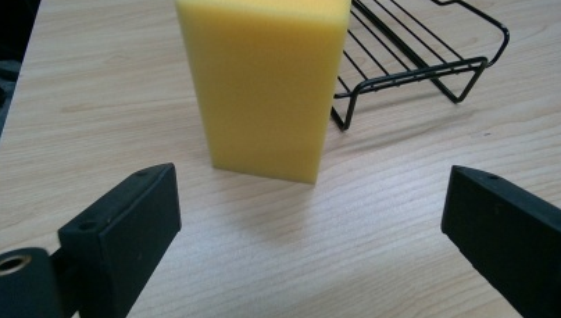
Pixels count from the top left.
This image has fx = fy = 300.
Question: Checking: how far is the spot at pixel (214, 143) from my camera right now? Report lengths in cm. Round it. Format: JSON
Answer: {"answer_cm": 18}

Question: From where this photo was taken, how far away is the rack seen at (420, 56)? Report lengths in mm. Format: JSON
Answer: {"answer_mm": 291}

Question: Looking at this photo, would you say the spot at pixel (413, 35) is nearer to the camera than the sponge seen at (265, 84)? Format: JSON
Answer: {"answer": false}

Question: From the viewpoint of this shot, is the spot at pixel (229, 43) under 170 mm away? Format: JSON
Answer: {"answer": true}

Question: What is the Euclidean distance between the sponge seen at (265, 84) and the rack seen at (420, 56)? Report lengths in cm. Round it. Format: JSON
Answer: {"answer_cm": 22}

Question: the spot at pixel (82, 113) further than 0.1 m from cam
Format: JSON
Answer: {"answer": true}

